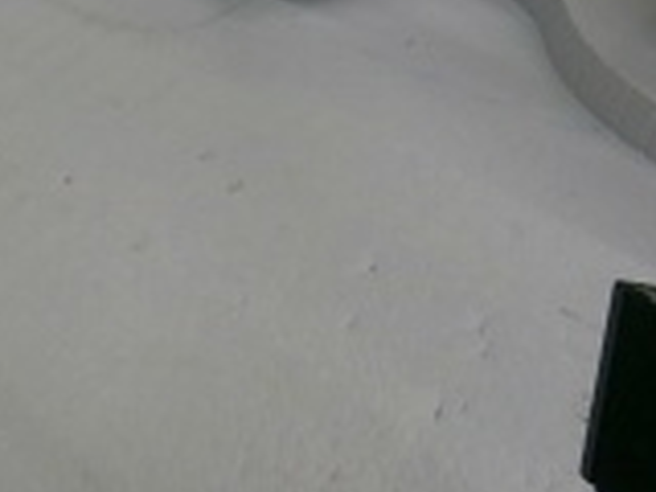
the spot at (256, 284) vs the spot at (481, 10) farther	the spot at (481, 10)
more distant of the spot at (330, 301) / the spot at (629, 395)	the spot at (330, 301)
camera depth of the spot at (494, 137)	26cm
